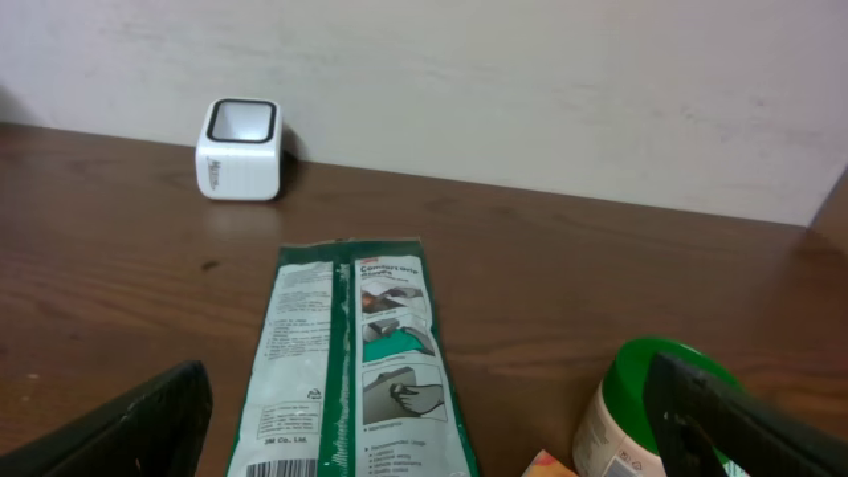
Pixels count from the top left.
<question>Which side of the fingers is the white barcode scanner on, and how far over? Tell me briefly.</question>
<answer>From here, 20.5 centimetres left.</answer>
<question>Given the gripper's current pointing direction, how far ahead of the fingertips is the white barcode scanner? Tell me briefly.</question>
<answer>39.5 centimetres from the fingertips.</answer>
